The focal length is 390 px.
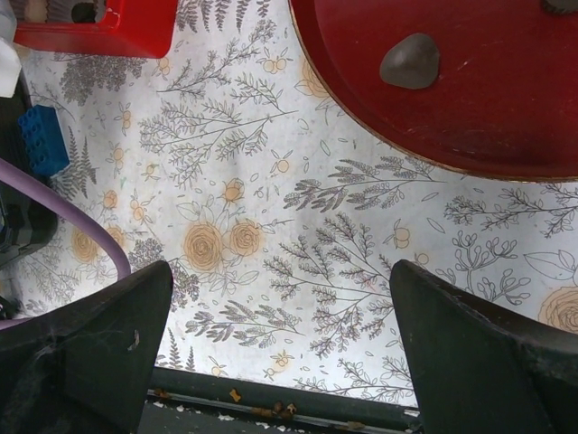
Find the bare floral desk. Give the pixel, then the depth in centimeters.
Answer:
(302, 208), 28.8 centimeters

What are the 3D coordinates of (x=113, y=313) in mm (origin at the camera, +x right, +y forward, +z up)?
(-45, 98, -24)

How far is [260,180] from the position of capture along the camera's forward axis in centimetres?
30.2

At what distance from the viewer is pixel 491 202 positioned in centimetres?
23.6

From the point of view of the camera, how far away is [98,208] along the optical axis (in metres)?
0.378

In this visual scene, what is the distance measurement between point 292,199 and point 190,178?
96mm

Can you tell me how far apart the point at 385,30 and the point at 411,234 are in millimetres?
134

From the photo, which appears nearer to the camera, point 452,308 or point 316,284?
point 452,308

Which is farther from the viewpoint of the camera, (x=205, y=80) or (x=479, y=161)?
(x=205, y=80)

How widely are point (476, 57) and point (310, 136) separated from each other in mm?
115

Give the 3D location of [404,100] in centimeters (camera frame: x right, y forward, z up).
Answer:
(7.3, 25.1, 7.4)

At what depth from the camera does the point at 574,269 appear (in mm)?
219

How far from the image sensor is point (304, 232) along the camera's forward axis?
28.7 centimetres

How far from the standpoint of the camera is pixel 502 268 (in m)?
0.234

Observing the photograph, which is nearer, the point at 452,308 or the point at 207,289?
the point at 452,308

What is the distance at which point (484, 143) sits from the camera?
23.3 cm

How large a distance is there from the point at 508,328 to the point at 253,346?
0.251 metres

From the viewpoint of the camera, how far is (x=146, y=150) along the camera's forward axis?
35.0 cm
